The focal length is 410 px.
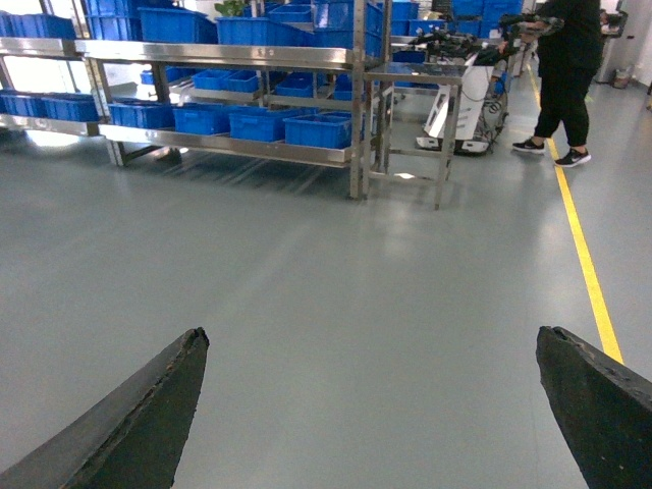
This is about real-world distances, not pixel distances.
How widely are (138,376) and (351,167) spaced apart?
8.261ft

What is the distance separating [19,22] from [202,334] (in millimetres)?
3577

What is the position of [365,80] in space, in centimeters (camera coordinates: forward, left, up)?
(230.3, -18.3, 97.5)

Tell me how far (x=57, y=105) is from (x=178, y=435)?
3.599m

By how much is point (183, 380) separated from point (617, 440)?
0.277 feet

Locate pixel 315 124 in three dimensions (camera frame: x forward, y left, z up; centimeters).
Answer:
(237.3, 10.0, 74.8)

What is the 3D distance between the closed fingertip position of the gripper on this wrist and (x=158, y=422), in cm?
4.9

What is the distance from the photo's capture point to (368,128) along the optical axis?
2436mm

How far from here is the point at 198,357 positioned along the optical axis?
9.4 centimetres

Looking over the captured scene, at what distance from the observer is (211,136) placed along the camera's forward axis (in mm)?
2637

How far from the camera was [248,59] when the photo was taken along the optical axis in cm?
229.1

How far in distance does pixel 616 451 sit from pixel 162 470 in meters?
0.086

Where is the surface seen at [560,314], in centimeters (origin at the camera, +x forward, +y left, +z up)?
(165.7, -92.5, -24.5)

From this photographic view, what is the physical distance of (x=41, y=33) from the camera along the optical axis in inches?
103.51

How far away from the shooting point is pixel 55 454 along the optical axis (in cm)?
6.2

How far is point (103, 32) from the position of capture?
2.531 meters

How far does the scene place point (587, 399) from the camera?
0.082m

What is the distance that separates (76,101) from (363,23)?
82.10 inches

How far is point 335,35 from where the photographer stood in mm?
2536
